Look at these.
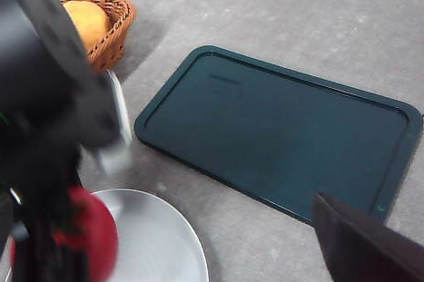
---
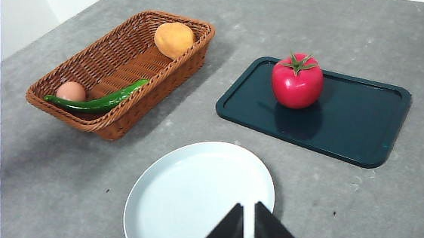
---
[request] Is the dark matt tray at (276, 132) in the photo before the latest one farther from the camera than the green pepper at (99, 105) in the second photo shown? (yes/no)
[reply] No
